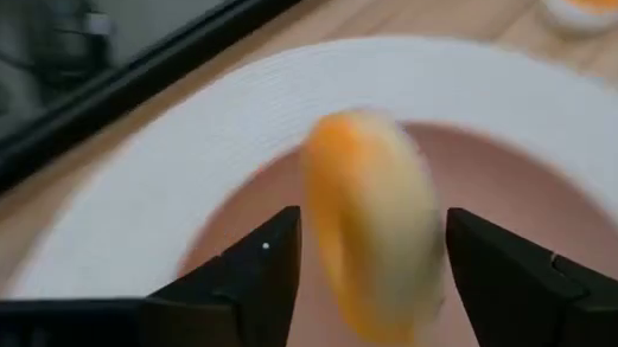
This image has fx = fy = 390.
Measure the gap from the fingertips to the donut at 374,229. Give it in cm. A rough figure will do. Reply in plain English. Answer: Straight-line range from the fingertips to the donut at 374,229: 1 centimetre.
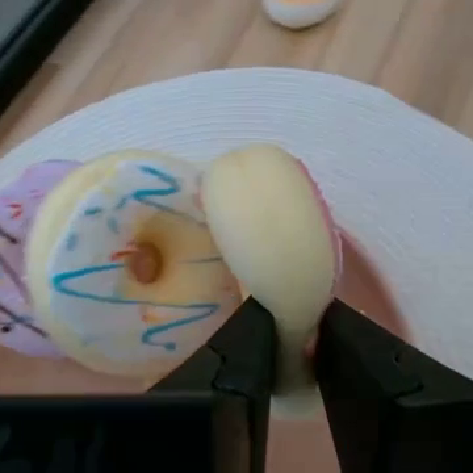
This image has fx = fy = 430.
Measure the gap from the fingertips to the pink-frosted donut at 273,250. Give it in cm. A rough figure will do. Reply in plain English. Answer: Straight-line range from the fingertips to the pink-frosted donut at 273,250: 3 centimetres.
